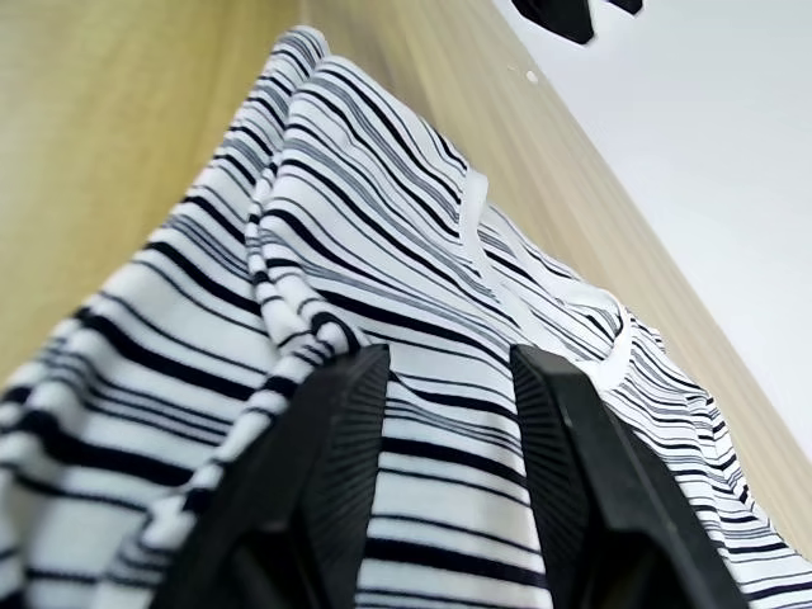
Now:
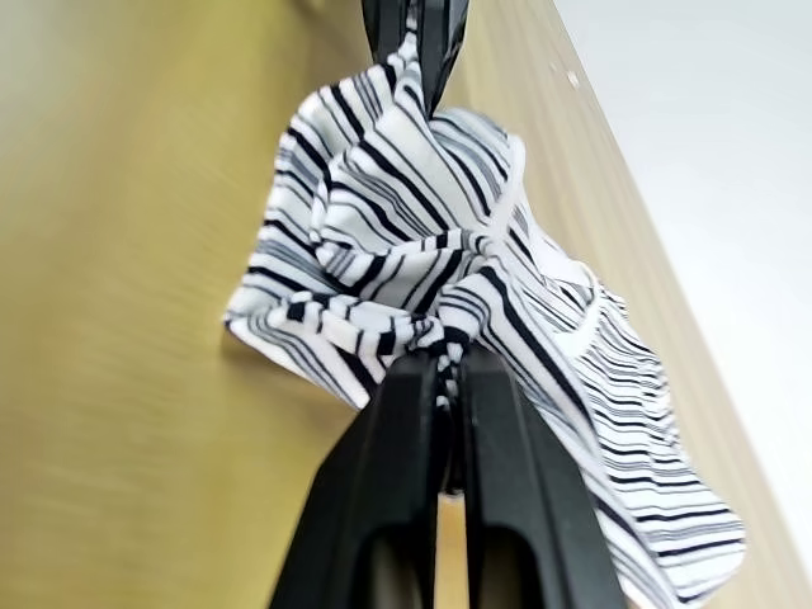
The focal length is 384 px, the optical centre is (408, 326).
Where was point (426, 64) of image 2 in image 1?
moved
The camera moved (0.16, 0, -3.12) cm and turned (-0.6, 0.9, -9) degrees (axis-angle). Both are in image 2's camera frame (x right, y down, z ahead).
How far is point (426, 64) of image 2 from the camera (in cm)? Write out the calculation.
Match in image 1: it moved, so can't triangulate
Depth ≈ 17.7 cm
